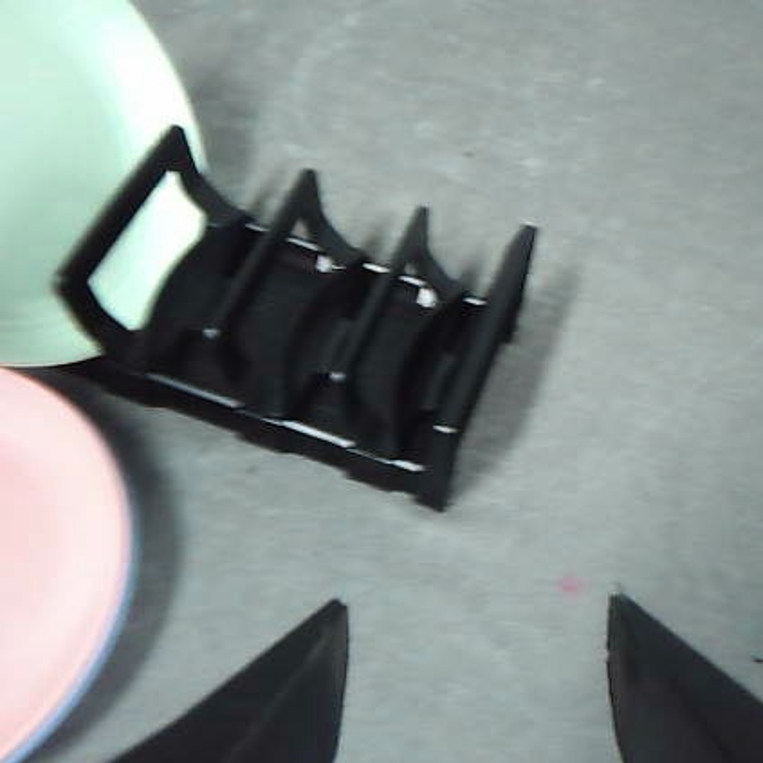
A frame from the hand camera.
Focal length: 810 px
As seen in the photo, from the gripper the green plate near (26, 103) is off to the left.
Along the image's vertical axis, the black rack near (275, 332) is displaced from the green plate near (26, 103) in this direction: down.
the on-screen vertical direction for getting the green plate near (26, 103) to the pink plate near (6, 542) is down
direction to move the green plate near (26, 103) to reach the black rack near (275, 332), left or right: right
